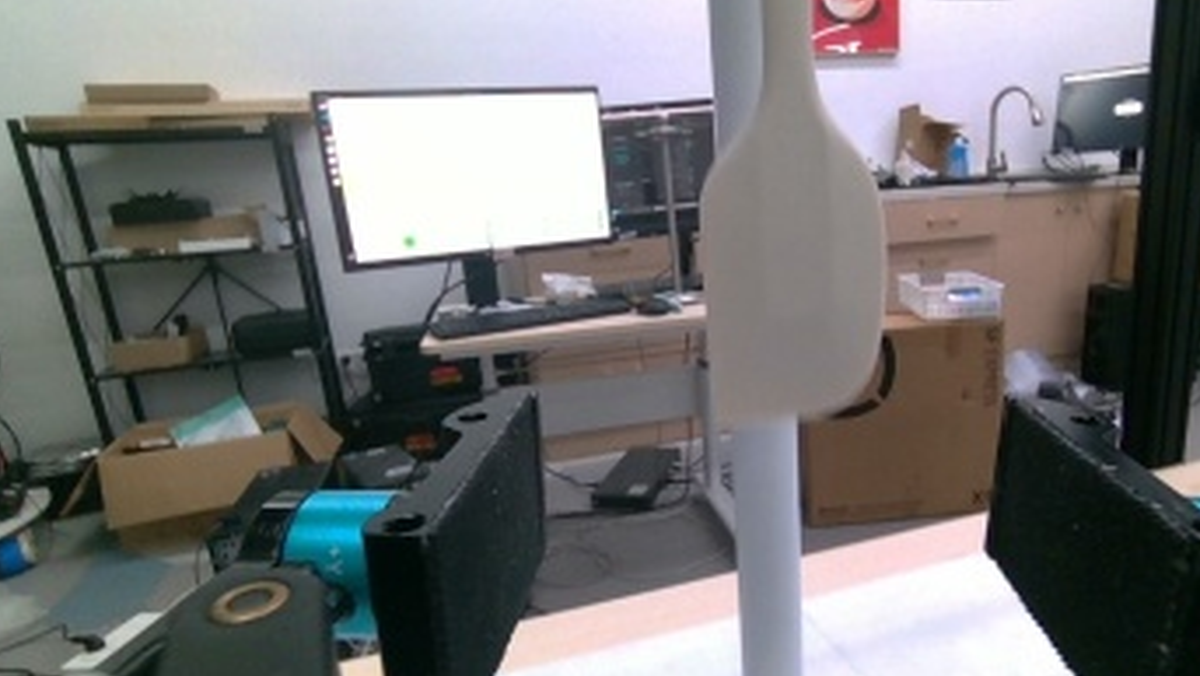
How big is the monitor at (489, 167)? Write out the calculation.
Real span ≈ 60.5 cm
Edge pixels: (326, 182), (602, 158)
Apparent span = √((602 − 326)² + (182 − 158)²) = 277 px
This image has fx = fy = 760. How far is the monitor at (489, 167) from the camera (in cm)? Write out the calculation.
Depth = focal length × real span / apparent span = 760 × 60.5 / 277 = 166.0 cm
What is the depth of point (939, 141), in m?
3.29
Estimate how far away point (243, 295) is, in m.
2.88
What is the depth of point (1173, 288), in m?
1.28
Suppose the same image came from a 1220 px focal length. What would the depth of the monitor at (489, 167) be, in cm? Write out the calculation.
Depth = focal length × real span / apparent span = 1220 × 60.5 / 277 = 266.5 cm
